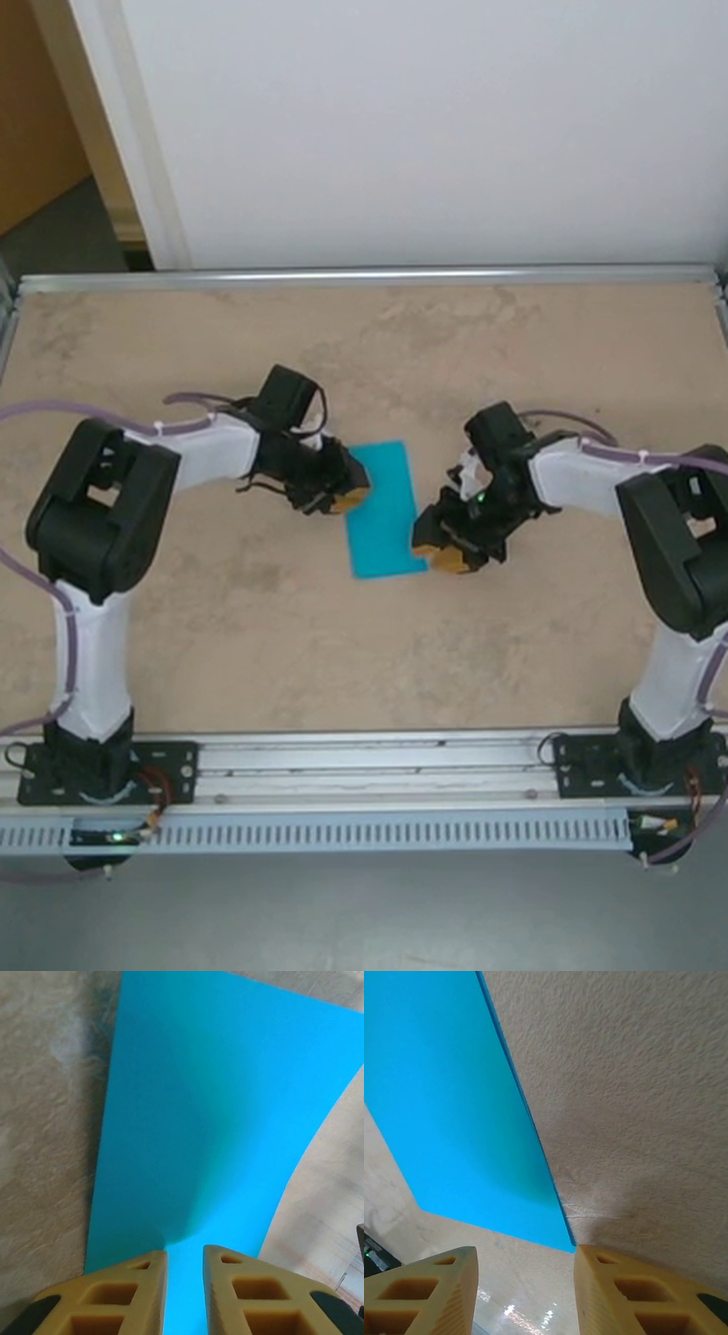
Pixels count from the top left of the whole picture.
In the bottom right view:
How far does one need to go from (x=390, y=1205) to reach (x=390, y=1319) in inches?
7.92

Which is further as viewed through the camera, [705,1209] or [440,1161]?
[440,1161]

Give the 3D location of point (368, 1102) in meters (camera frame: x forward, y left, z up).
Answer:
(0.140, 0.087, 0.025)

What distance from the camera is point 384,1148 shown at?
0.543 feet

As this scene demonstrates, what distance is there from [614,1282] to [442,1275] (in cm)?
4.1

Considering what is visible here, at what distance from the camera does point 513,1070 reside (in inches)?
2.88

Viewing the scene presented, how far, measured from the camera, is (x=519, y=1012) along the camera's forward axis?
0.206 ft

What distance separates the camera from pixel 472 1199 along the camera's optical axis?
0.131 m

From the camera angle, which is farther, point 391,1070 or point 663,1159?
point 391,1070

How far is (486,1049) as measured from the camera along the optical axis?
74mm

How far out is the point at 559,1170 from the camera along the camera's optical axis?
0.085 meters

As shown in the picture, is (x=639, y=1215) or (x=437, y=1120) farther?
(x=437, y=1120)

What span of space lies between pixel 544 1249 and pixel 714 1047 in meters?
0.093

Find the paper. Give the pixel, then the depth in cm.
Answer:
(436, 1107), 10.5 cm

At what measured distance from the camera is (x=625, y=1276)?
73 millimetres

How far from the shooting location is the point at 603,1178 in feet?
0.250

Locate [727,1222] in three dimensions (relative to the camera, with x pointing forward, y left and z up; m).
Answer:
(0.063, -0.037, -0.014)

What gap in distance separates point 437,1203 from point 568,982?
14.0cm
